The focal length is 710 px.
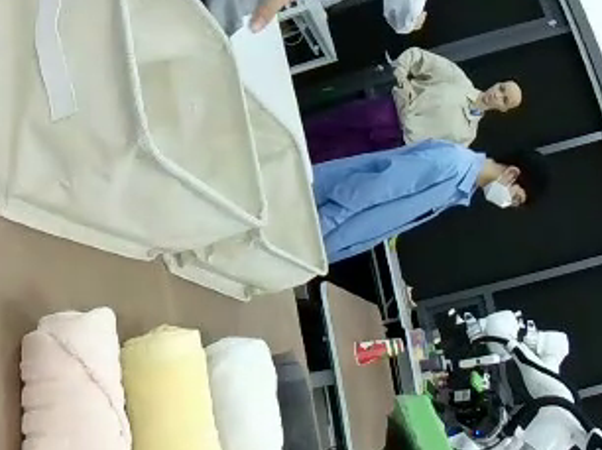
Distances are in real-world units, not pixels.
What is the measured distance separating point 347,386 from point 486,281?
2.823 m

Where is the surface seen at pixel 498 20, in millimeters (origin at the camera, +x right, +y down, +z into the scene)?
(1395, -1388, 4687)

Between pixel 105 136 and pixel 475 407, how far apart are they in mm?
1034

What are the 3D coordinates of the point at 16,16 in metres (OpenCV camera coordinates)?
(-0.216, -0.164, 0.506)

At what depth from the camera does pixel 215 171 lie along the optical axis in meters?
0.744

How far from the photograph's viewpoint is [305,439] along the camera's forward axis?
0.921m

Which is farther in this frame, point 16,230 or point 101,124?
point 16,230

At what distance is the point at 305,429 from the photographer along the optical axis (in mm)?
925

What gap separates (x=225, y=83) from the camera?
0.757 metres

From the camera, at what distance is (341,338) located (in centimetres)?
230.2

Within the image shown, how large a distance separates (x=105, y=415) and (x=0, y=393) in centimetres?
7.4

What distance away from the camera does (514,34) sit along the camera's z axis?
4.599m

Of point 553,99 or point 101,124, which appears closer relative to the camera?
point 101,124

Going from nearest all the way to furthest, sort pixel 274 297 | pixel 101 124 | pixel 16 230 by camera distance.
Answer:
1. pixel 101 124
2. pixel 16 230
3. pixel 274 297

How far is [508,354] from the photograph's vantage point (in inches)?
52.65

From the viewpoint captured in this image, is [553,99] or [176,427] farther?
[553,99]

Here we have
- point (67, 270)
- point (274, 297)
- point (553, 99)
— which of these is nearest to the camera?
point (67, 270)

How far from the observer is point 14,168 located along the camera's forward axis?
484 millimetres

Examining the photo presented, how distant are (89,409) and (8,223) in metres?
0.160

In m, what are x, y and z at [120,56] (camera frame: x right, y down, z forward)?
(-0.122, -0.117, 0.470)

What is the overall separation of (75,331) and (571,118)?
459.0 centimetres

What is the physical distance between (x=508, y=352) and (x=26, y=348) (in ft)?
3.519

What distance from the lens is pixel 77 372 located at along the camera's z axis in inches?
17.56
